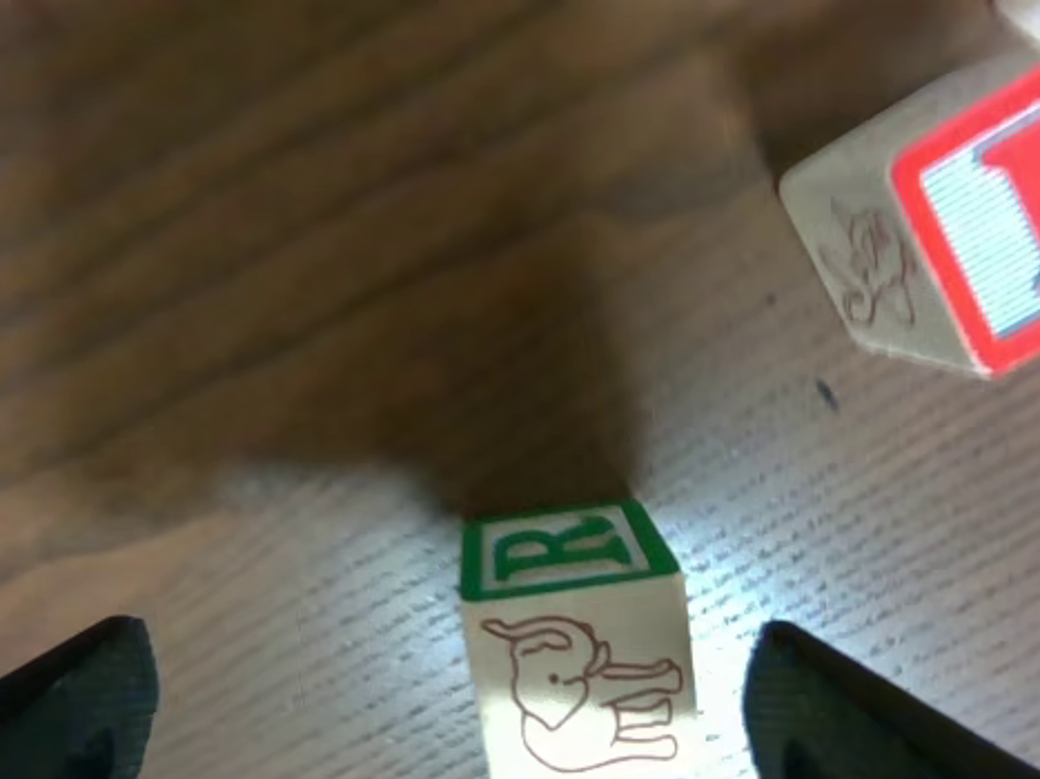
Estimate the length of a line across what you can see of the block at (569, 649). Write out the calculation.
Real size ≈ 2.8 cm
Edge pixels: (471, 660), (688, 636)
Size in pixels = √((688 - 471)² + (660 - 636)²) = 218 px
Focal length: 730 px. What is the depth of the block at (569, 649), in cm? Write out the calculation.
Depth = focal length × real size / size in pixels = 730 × 2.8 / 218 = 9.4 cm
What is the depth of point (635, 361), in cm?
11.7
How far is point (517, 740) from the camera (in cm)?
9.8
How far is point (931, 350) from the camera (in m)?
0.094
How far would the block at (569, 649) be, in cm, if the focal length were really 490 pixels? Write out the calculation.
Depth = focal length × real size / size in pixels = 490 × 2.8 / 218 = 6.3 cm
